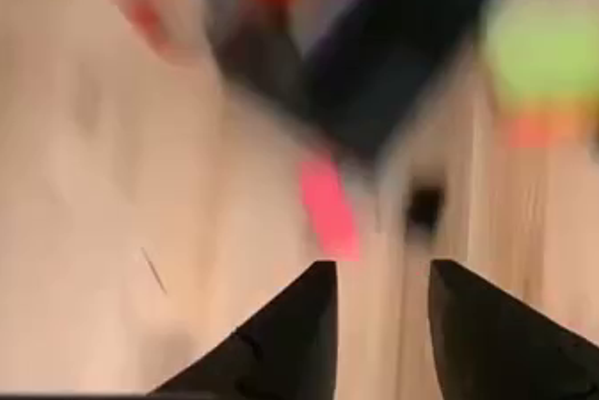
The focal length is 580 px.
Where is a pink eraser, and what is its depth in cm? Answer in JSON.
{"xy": [320, 184], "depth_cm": 31.3}
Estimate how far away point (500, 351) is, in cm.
7.1
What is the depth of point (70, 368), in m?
0.28
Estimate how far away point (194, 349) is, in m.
0.29
